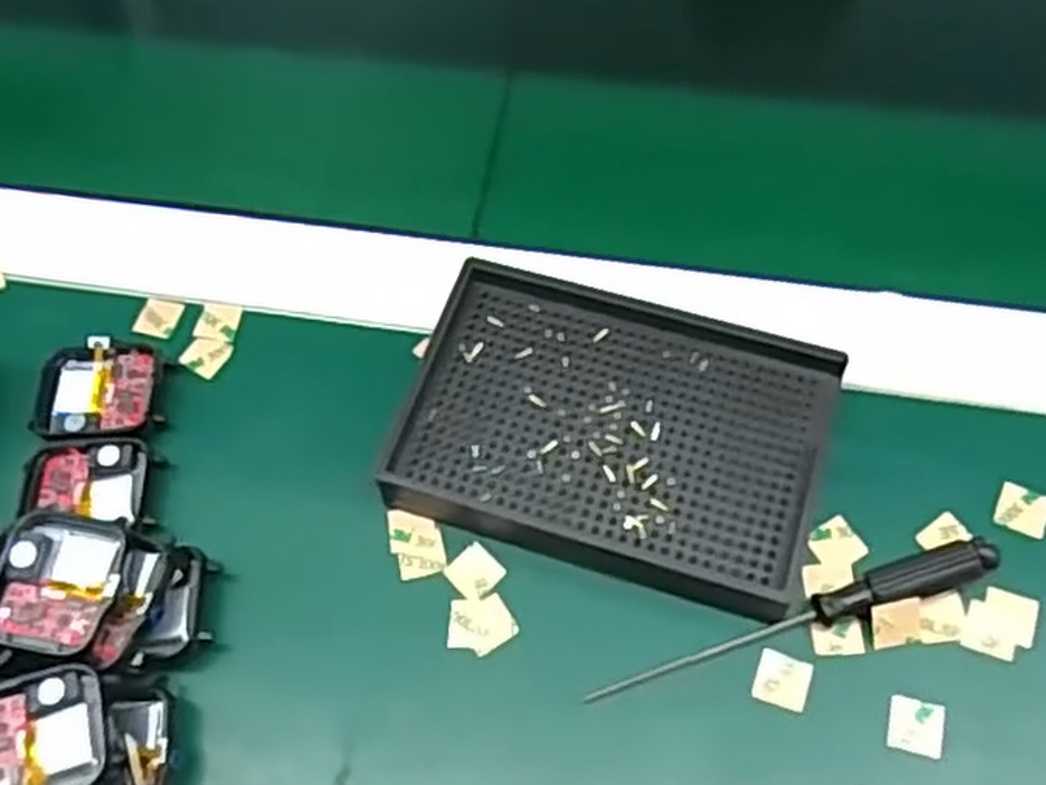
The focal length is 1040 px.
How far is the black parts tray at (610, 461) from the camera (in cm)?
35.0
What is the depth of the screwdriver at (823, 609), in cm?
32.0
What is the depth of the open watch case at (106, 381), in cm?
37.0
